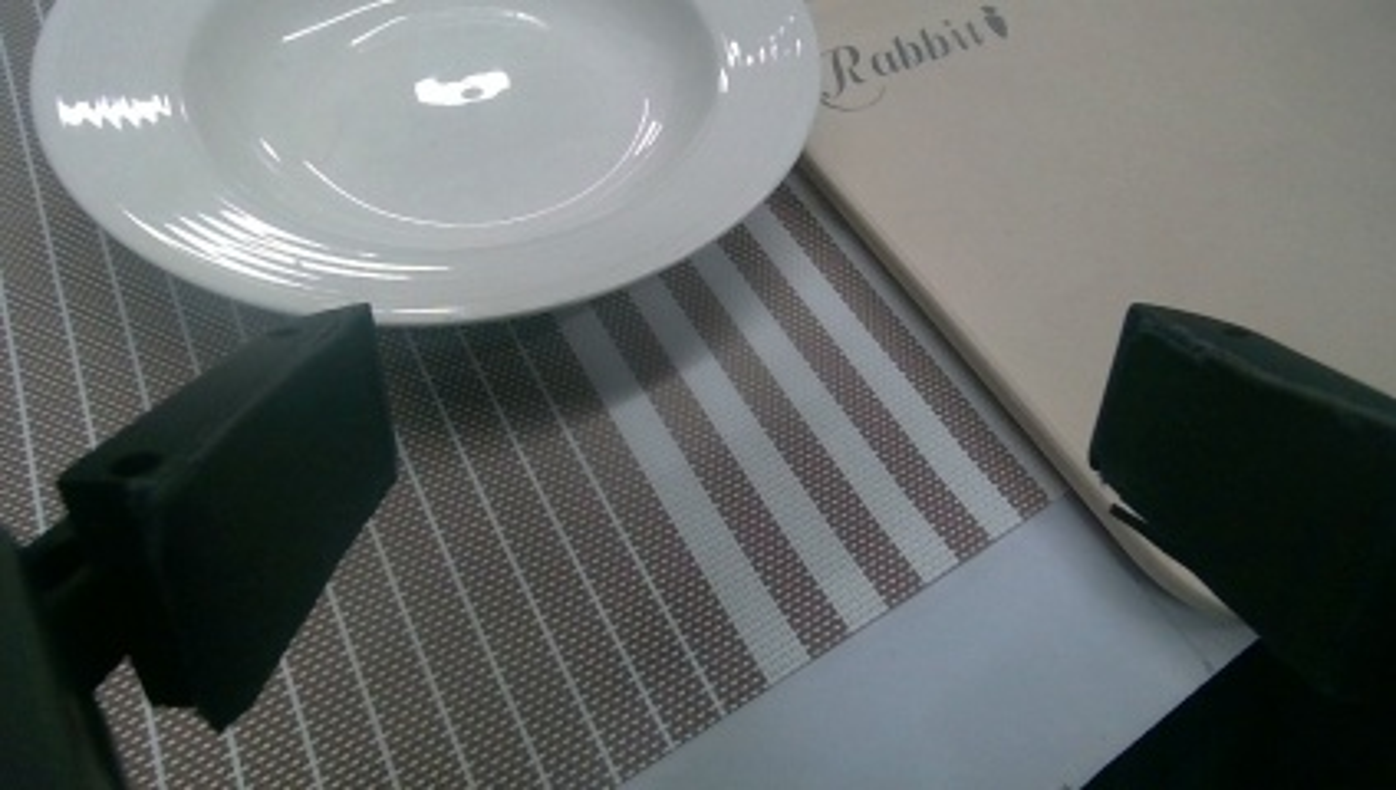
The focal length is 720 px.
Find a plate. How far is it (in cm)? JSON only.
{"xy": [426, 139], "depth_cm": 22.2}
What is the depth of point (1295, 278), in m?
0.232
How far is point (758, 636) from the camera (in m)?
0.163
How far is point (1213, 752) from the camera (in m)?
0.160
